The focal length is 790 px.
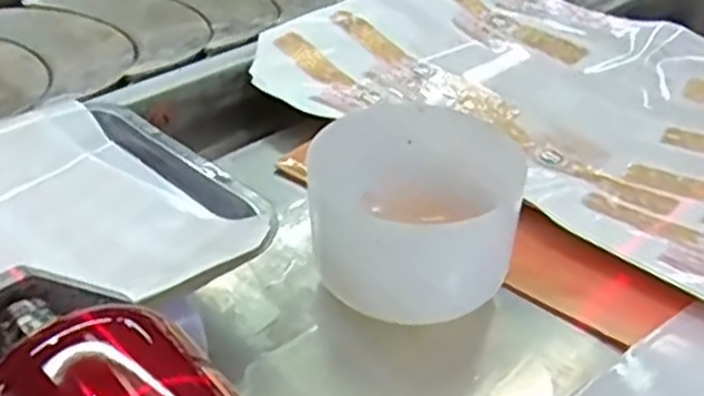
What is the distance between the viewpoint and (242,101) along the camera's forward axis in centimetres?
64.8

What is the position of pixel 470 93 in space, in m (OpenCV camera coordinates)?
(0.098, -0.087, 0.659)

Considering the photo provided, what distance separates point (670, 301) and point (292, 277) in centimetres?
22.6

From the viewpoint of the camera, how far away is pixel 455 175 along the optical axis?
1.630 feet

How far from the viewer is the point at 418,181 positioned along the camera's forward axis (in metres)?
0.51

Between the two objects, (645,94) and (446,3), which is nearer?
(645,94)

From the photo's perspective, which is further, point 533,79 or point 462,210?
point 533,79

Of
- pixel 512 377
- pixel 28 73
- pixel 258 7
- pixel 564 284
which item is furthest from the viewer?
pixel 258 7

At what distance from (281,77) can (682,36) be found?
0.37 metres

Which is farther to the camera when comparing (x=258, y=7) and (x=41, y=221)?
(x=258, y=7)

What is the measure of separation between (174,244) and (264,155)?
190mm

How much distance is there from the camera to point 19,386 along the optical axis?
261 mm

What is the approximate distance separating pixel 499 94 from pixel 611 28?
17.5cm

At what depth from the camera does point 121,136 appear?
0.51 m

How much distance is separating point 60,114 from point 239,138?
0.18 meters

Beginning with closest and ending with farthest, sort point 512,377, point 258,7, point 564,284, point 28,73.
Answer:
1. point 512,377
2. point 564,284
3. point 28,73
4. point 258,7

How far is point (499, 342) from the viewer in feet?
1.52

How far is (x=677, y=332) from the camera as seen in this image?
448mm

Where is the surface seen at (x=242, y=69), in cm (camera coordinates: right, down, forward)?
(-8.8, -10.3, 63.8)

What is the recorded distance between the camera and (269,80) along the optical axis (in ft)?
2.09

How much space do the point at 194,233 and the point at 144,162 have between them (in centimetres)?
8.3

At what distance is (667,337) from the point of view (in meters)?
0.45

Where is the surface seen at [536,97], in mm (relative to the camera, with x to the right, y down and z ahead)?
(153, -84, 658)
